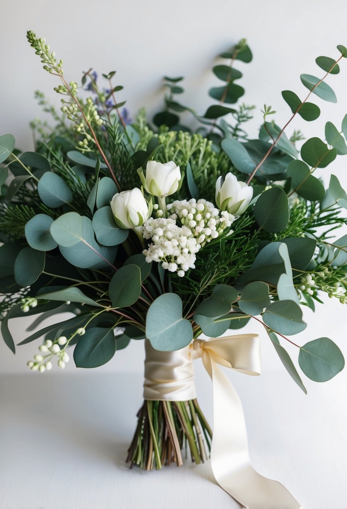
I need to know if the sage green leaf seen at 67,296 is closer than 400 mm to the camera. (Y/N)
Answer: N
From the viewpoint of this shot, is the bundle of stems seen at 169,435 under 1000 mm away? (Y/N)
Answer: Y
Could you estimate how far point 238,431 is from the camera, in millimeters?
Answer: 751
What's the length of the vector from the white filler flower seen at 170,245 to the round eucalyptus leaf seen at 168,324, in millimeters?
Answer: 83
